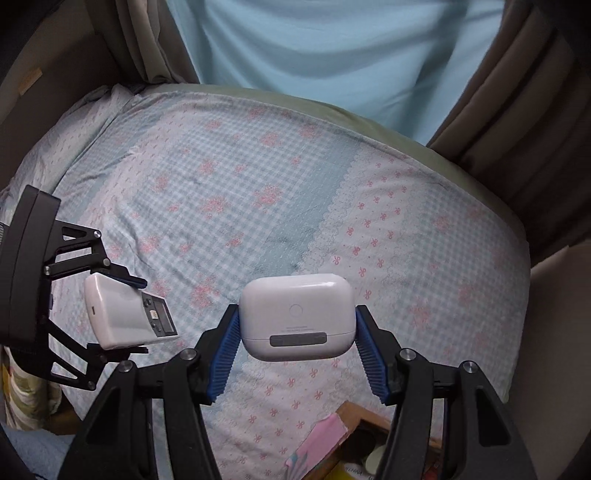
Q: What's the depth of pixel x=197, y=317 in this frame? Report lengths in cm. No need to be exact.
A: I'd say 35 cm.
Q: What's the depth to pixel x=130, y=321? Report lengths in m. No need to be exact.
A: It's about 0.15 m away.
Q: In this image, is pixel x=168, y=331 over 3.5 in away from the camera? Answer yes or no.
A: yes
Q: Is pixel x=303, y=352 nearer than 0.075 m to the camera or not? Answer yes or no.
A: no
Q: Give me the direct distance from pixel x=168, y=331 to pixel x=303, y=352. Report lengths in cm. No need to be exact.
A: Roughly 19 cm.
